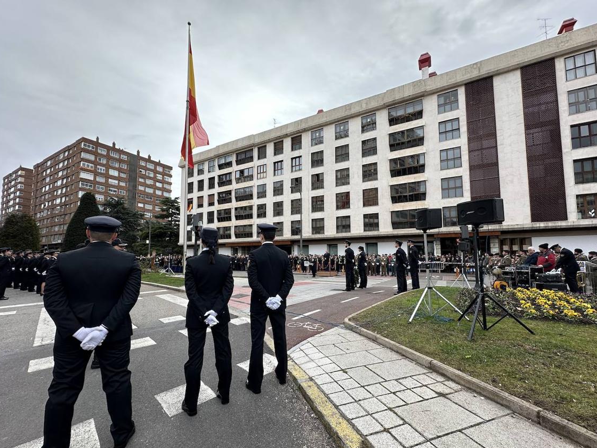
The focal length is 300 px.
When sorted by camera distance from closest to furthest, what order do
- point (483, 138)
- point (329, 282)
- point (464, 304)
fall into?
1. point (464, 304)
2. point (329, 282)
3. point (483, 138)

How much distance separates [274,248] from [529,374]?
11.5 ft

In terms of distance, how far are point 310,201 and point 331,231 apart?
5.02 meters

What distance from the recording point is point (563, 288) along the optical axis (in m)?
10.3

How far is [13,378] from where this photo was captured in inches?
161

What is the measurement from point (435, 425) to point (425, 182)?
31.9 meters

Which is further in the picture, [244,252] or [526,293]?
[244,252]

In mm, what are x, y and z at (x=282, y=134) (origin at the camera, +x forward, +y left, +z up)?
(41986, 2247, 12592)

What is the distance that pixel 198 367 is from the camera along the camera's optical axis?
317 cm

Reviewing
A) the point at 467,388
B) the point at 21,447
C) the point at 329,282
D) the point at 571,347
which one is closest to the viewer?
the point at 21,447

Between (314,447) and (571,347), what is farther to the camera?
(571,347)

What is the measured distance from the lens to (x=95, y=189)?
7542cm

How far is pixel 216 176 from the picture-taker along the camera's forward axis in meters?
49.3

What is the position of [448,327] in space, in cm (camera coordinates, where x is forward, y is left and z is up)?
(584, -289, -200)

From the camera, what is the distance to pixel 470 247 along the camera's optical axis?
28.4 ft

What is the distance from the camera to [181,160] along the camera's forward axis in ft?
172

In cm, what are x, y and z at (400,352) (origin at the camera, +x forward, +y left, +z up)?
(476, -160, -203)

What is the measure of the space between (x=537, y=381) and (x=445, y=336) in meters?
1.80

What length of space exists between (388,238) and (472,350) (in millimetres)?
29922

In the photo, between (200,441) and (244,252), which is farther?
(244,252)

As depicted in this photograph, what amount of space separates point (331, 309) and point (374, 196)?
27667mm

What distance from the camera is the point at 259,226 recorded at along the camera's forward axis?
4110 mm

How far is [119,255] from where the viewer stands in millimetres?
2820
